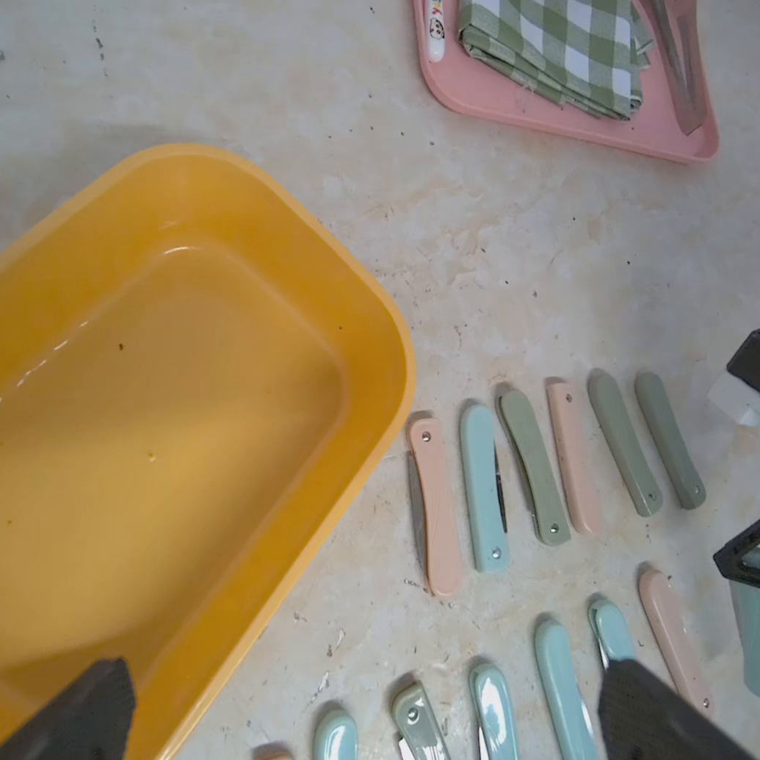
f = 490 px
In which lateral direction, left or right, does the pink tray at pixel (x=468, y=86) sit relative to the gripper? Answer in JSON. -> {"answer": "right"}
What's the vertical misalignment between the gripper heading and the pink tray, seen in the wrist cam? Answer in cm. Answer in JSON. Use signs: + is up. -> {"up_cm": 11.0}
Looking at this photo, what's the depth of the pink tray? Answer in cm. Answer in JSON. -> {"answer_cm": 38.4}
